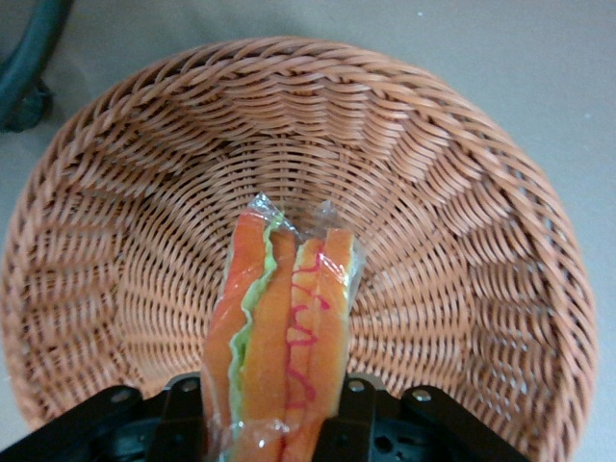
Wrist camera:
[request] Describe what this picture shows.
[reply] A toy-like hot dog in clear plastic wrap is seen between black gripper jaws at the bottom of the view. Behind it is a round woven basket on a plain greyish surface. Part of a dark teal curved object shows in the upper left corner.
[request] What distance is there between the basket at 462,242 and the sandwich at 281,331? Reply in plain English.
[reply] Estimated: 11.8 centimeters.
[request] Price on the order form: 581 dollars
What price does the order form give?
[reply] The order form gives a price of 581 dollars.
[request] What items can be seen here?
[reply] Wrapped hot dog, woven basket, black gripper, dark teal curved object
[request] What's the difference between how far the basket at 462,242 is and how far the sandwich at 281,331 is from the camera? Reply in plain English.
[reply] Just about 7.4 centimeters.
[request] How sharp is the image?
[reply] Slightly soft, but clear enough
